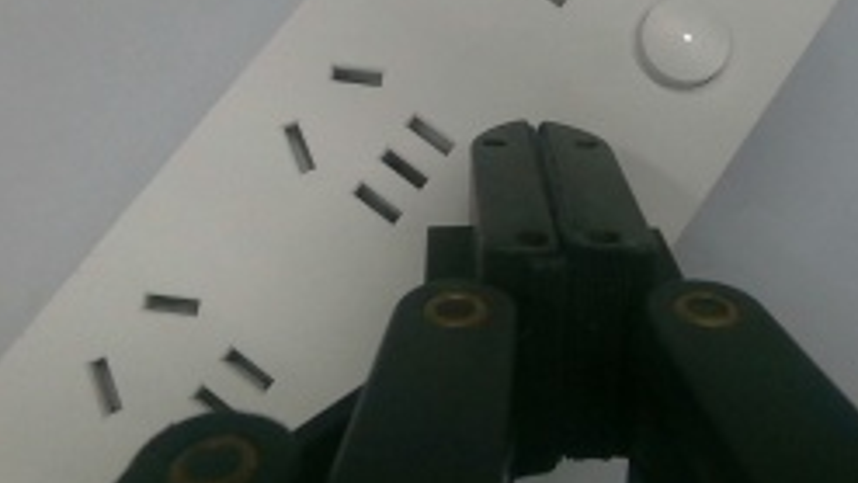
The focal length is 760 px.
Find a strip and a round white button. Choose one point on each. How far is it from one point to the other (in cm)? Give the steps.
Strip: pixel (241, 234), depth ≈ 10.8 cm
Round white button: pixel (686, 43), depth ≈ 11.6 cm
Offset across the image ≈ 7.2 cm
Depth offset = 11.6 - 10.8 = 0.8 cm
Total distance = √(offset across the image² + depth offset²) = √(7.2² + 0.8²) = 7.2 cm
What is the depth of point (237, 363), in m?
0.105
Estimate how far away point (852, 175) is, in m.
0.148
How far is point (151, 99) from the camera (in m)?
0.141
